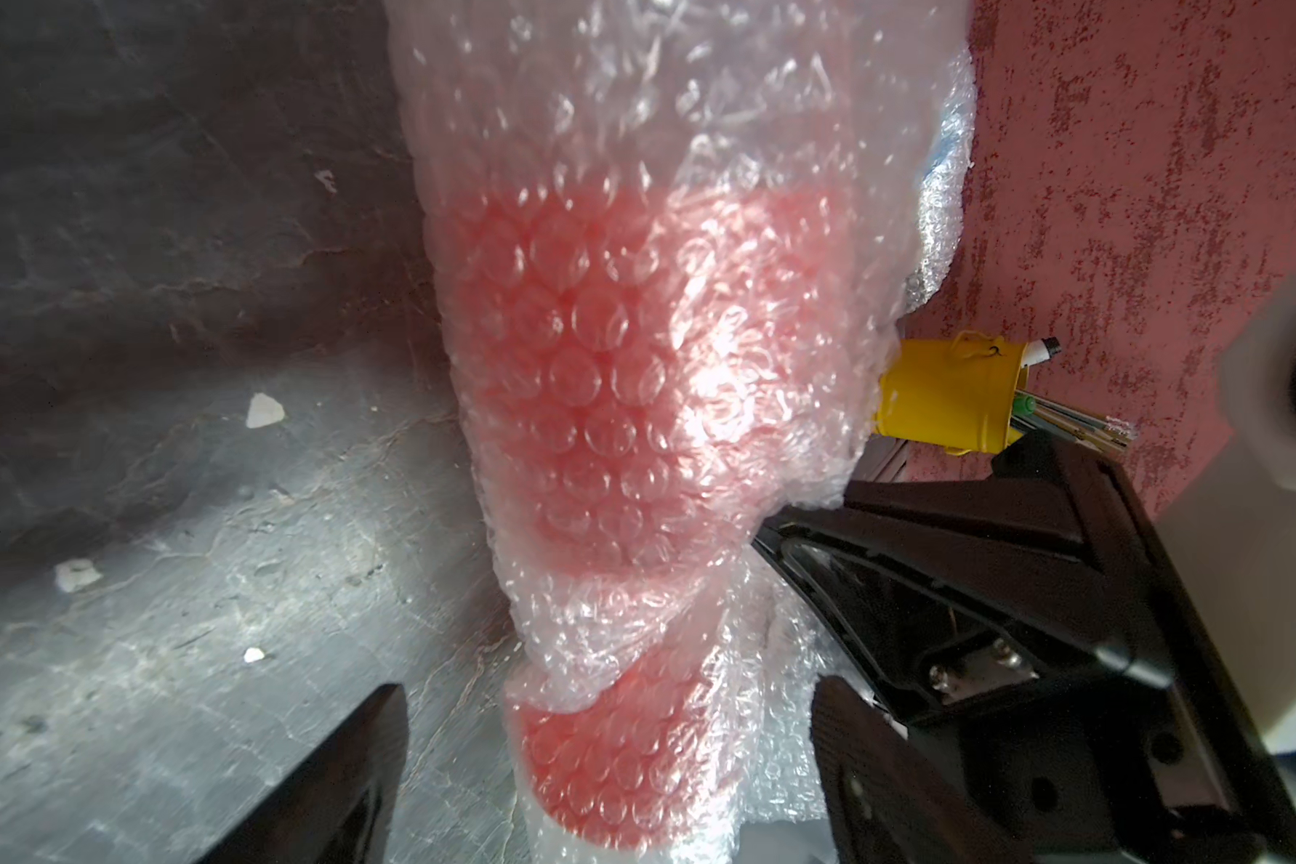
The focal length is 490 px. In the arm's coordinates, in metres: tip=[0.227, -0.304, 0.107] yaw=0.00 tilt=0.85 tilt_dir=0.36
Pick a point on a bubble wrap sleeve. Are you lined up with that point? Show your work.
Bubble wrap sleeve: pixel (671, 152)
Where the gripper would land if lowered straight down: (399, 550)
Offset right in the picture ≈ 0.006 m
Offset up in the picture ≈ 0.092 m
Picture right, in the arm's axes = (cos(yaw), sin(yaw)) = (cos(0.00), sin(0.00)) = (1.000, 0.000)
Picture up, in the arm's axes = (-sin(yaw), cos(yaw)) = (0.000, 1.000)
Move = offset right × picture right + offset up × picture up = 0.006 × (1.000, 0.000) + 0.092 × (0.000, 1.000) = (0.006, 0.092) m
Target = tip + move = (0.227, -0.304) + (0.006, 0.092) = (0.233, -0.212) m
Length of the move = √(0.006² + 0.092²) = 0.092 m
Lined up (within 0.02 m)? 0.092 ≥ 0.02, so no
